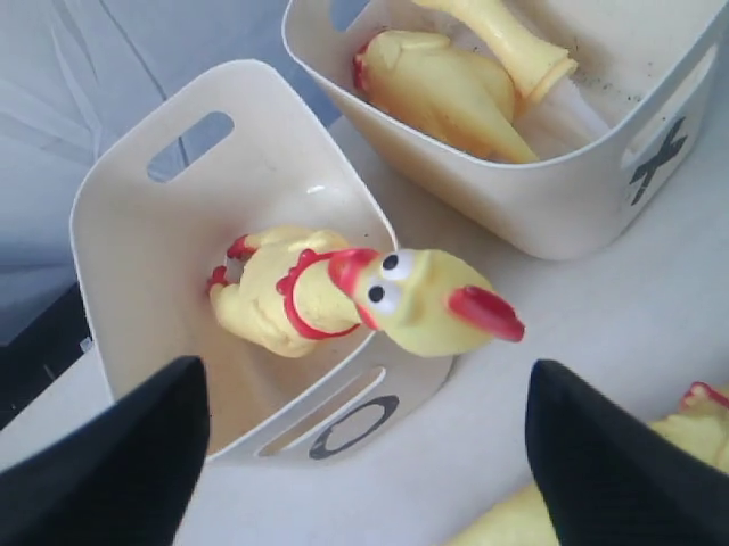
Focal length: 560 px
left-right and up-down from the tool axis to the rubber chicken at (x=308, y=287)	2.9 cm left, 4.6 cm down
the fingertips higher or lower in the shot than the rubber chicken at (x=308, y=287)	lower
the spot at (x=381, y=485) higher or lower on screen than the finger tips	lower
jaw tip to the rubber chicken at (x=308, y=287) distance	16.5 cm
